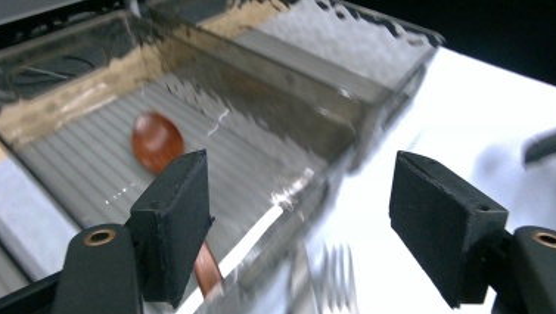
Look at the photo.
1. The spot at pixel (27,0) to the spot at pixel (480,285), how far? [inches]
Roughly 68.8 inches.
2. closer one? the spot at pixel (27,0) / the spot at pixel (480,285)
That's the spot at pixel (480,285).
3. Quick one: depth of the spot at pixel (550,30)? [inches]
Looks like 24.6 inches.
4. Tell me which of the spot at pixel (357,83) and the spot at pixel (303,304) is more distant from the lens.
My answer is the spot at pixel (357,83).
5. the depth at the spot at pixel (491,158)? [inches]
Depth: 12.2 inches.
